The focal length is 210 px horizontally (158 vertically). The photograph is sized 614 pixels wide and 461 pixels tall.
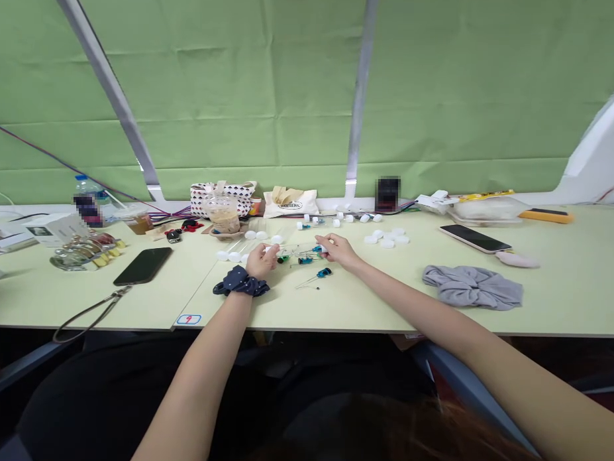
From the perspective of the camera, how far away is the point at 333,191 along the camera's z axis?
0.784m

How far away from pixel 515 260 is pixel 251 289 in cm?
60.6

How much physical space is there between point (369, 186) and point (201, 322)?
0.727 metres

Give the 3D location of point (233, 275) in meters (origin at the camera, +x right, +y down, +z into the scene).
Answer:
(-0.136, 0.110, 0.383)

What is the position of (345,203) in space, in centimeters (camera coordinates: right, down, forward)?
(14.2, -13.3, 79.2)

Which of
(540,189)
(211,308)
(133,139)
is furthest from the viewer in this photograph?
(540,189)

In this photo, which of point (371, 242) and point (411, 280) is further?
point (371, 242)

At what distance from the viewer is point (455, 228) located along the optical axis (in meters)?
0.666

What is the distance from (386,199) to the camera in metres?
0.798

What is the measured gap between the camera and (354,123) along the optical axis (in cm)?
69.5

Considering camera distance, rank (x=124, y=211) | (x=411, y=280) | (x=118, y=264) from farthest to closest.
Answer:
1. (x=124, y=211)
2. (x=118, y=264)
3. (x=411, y=280)

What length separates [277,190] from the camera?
0.748 m

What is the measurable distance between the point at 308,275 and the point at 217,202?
34.8 centimetres

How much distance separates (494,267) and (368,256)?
0.271 m

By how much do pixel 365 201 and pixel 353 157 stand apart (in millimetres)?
209

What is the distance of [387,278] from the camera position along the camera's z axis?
0.370 metres

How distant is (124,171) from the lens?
0.713 metres

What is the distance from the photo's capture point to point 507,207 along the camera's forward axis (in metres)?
0.674

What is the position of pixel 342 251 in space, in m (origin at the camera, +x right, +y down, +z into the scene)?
(0.071, 0.055, 0.429)

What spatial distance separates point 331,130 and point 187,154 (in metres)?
0.503

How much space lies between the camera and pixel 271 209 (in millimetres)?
774

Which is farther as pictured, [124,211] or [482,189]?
[482,189]

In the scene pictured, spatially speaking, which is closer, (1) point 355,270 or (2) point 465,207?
(1) point 355,270
